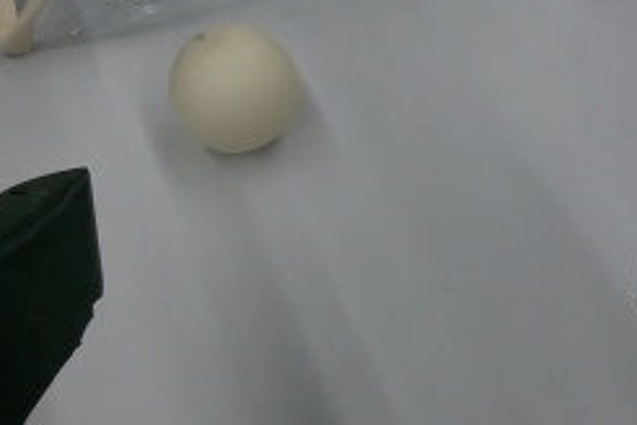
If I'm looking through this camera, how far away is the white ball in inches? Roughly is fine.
6 inches

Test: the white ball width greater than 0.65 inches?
Yes

